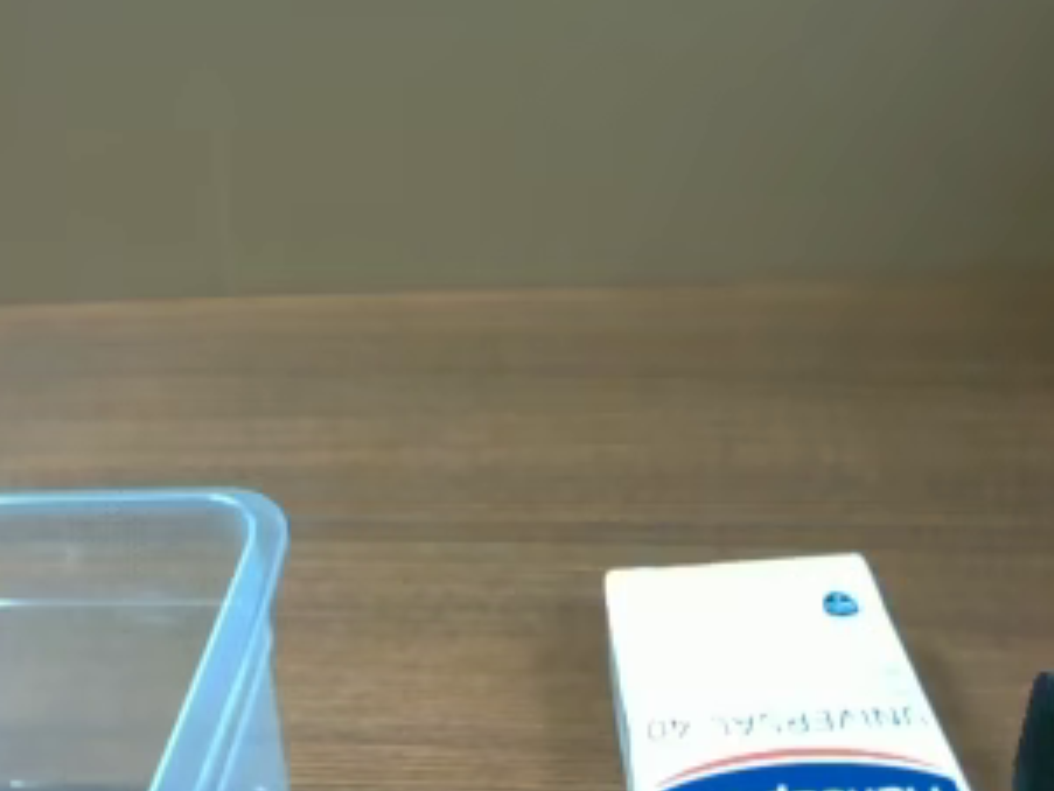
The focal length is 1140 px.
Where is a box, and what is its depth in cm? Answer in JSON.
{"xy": [789, 771], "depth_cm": 27.8}
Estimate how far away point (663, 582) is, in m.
0.347
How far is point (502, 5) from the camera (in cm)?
57.0
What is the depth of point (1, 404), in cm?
55.7
